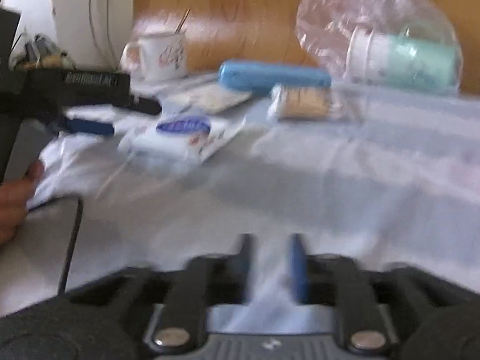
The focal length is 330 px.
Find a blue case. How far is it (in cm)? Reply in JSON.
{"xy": [238, 75], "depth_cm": 40.5}
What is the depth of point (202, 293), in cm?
7.2
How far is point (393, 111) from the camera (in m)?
0.360
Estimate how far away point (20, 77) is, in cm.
18.1
